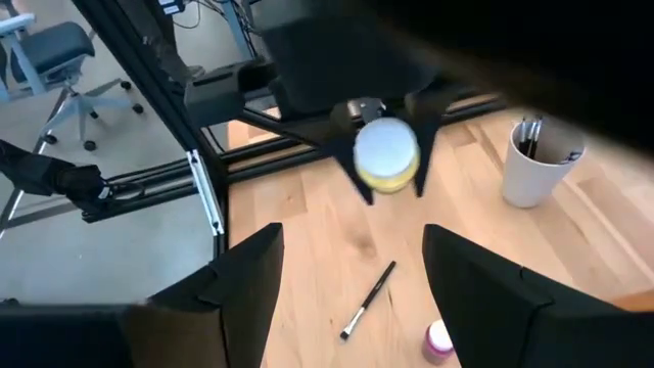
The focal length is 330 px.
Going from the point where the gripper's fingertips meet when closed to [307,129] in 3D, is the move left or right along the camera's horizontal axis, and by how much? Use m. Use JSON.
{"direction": "left", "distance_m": 0.020}

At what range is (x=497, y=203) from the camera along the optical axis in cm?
52.1

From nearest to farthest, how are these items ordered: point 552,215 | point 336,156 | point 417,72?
point 417,72, point 336,156, point 552,215

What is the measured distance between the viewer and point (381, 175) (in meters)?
0.150

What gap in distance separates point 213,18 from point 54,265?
223.6 cm

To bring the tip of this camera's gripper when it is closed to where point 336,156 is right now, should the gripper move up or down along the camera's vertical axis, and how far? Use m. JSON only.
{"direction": "up", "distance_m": 0.032}

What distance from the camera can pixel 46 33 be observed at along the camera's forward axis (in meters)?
2.049

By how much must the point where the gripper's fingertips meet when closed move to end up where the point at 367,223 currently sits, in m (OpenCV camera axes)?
(0.058, 0.049, 0.434)

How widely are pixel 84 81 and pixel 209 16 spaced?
3.761 feet

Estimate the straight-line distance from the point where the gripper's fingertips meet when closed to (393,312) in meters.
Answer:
0.388

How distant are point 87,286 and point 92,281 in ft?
0.093

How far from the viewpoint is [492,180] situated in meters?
0.548

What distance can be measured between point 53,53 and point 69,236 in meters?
1.048

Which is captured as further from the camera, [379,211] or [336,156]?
[379,211]

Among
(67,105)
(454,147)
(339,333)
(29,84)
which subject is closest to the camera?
(339,333)

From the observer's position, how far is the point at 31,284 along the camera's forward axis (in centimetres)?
161.6

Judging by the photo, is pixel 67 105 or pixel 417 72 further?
pixel 67 105

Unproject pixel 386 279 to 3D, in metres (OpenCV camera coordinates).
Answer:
(0.089, 0.141, 0.482)

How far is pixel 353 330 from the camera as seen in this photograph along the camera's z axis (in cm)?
45.0

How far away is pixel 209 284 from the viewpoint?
66mm

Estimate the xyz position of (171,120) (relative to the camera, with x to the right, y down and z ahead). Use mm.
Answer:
(-237, -95, 510)

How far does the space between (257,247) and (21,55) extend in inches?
96.15

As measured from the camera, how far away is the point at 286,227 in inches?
22.32

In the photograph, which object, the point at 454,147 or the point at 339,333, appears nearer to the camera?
the point at 339,333

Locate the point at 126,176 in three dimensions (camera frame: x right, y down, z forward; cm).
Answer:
(-43.2, -1.3, 71.8)

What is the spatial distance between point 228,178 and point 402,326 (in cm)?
40.4

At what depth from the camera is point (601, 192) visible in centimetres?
50.0
